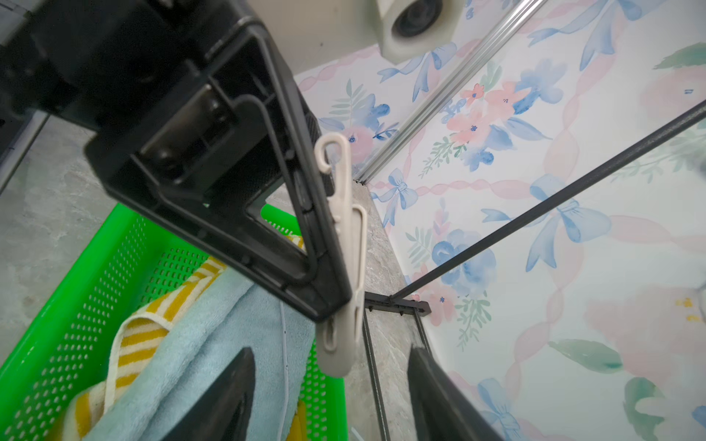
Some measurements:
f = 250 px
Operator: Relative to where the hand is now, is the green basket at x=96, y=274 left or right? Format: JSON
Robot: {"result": "left"}
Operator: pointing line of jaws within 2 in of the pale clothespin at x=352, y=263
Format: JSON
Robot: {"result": true}
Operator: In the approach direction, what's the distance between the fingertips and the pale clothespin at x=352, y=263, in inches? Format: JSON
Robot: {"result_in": 0.3}
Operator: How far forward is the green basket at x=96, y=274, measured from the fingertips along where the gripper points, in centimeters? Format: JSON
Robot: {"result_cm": 9.8}
